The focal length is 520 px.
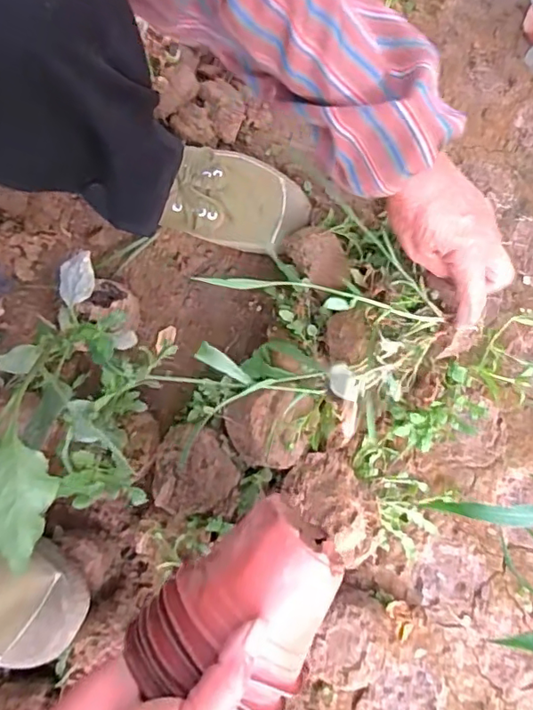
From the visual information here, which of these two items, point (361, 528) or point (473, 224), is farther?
point (361, 528)

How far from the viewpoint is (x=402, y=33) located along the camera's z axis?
0.306 meters

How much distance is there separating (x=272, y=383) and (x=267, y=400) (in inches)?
0.90

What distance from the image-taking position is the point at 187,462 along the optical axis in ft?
1.525

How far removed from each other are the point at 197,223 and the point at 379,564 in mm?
347

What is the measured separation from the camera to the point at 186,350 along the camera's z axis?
0.550 m

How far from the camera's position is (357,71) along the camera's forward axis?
0.967ft

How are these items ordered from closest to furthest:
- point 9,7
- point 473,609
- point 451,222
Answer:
point 9,7, point 451,222, point 473,609

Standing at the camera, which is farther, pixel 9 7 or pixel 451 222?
pixel 451 222

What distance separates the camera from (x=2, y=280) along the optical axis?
15.28 inches

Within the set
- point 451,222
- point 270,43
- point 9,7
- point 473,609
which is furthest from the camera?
point 473,609

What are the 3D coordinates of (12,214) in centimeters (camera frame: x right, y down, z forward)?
(-26.5, -15.6, 57.1)

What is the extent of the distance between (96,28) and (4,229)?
43.4cm

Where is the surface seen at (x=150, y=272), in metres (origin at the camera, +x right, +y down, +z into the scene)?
(-0.118, -0.093, 0.558)

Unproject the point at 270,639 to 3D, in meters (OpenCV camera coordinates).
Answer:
(0.006, 0.155, 0.338)

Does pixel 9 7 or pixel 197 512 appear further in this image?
pixel 197 512

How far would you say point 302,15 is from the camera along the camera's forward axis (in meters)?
0.268

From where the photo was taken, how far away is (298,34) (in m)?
0.275

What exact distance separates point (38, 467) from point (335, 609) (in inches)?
10.66

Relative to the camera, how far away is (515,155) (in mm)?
510

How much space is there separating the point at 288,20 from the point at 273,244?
0.820ft

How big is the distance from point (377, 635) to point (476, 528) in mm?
125

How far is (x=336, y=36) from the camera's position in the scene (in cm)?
28.2
